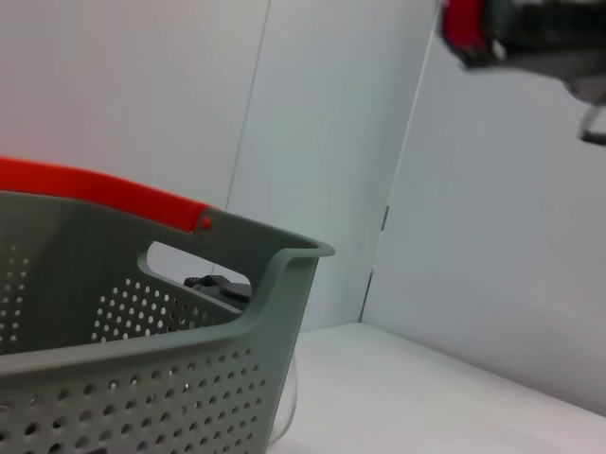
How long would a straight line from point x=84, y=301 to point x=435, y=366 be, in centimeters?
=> roughly 54.3 centimeters
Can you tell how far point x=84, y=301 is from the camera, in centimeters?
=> roughly 45.4 centimeters
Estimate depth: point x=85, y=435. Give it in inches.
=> roughly 8.2 inches
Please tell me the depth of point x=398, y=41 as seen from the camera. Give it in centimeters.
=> roughly 86.3 centimeters
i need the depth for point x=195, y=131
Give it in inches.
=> roughly 22.8 inches
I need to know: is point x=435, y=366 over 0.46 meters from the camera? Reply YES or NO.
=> YES
